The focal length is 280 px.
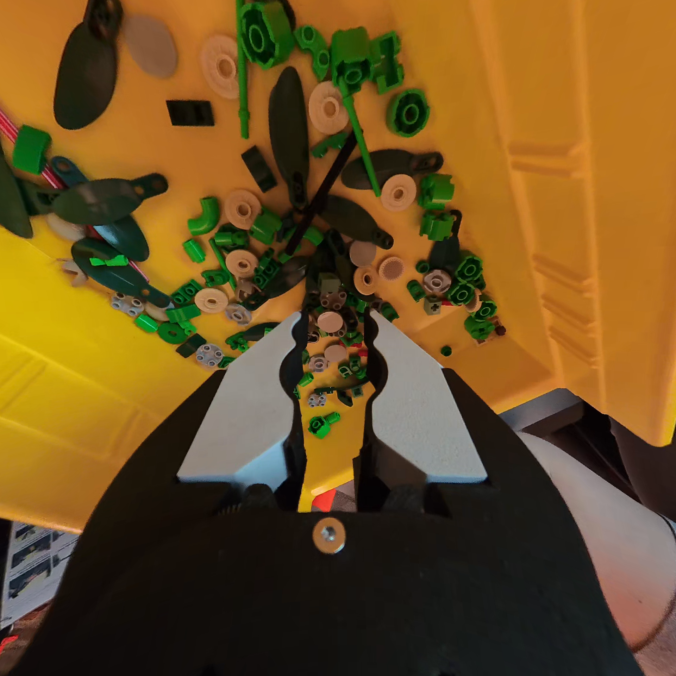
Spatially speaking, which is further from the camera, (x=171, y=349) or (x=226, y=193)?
(x=171, y=349)

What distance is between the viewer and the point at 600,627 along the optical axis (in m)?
0.043

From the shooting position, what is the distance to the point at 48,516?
103 millimetres

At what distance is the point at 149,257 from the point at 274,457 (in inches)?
5.27

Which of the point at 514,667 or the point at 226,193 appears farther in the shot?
the point at 226,193

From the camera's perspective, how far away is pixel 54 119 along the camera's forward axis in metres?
0.111

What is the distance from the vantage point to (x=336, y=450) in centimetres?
22.6

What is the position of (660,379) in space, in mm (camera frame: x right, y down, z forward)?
(114, 15, 101)

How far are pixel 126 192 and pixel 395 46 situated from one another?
0.401 feet

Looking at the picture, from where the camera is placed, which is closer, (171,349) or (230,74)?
(230,74)

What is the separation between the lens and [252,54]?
0.102m

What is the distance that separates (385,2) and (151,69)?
0.088 meters

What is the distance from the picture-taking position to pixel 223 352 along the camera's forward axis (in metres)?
0.189

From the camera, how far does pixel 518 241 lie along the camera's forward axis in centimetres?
12.1

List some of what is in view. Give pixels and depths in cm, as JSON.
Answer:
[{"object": "yellow bin", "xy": [91, 384], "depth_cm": 13.2}]

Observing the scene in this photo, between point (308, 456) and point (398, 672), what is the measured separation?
21.1cm

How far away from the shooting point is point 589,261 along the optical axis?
3.71 inches

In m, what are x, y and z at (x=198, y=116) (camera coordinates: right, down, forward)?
(-0.056, -0.089, 0.114)
